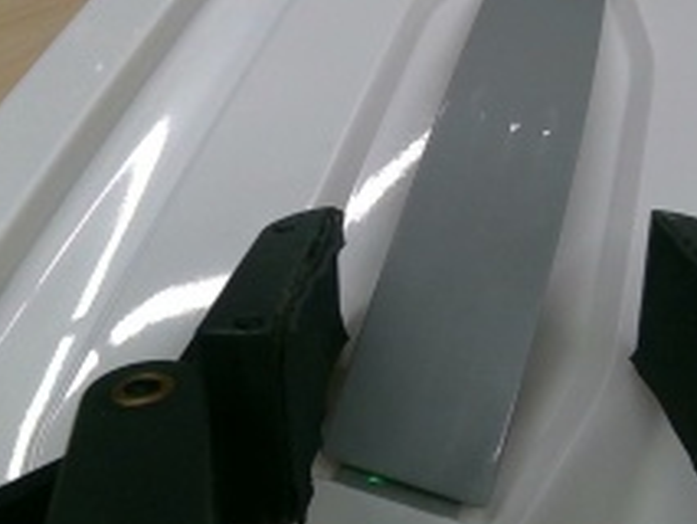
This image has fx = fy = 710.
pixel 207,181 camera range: 12.2 cm
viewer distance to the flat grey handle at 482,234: 11.3 cm
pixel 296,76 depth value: 14.5 cm
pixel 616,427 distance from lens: 9.7 cm
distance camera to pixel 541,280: 11.0 cm
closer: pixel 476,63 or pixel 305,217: Pixel 305,217
